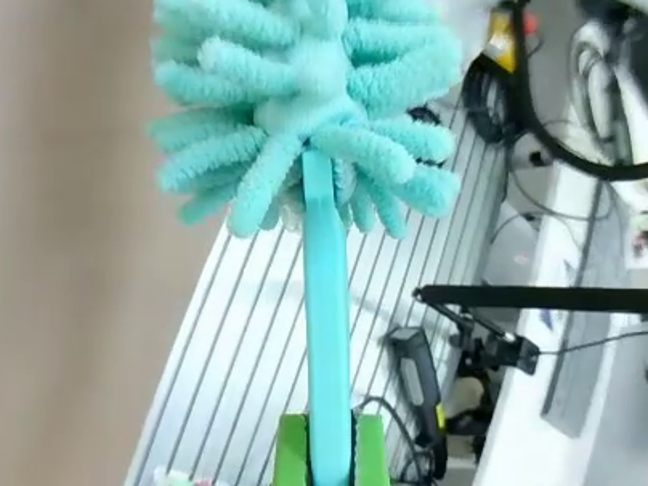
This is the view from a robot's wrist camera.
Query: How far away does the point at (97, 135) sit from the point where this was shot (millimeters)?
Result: 397 mm from the camera.
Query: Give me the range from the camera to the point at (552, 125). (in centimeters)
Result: That's 92.4 cm.
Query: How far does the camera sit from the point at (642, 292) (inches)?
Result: I'd estimate 18.0 in.
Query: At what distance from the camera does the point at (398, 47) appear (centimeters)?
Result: That's 14.6 cm.
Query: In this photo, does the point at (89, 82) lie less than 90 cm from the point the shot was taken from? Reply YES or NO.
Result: YES
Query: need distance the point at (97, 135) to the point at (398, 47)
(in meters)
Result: roughly 0.313 m
